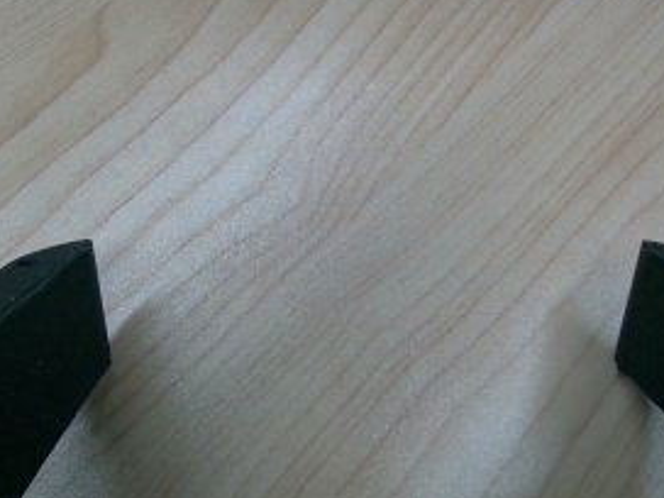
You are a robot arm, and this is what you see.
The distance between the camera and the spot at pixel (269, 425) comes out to 12.3 cm.
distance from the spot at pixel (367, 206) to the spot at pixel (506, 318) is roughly 4.6 cm
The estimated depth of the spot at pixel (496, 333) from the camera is 13.4 cm.
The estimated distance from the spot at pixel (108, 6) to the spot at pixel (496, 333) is 15.5 cm.
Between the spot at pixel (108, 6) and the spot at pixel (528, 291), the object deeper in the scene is the spot at pixel (108, 6).
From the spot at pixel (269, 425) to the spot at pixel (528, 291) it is 7.4 cm.
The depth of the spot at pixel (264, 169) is 14.8 cm.
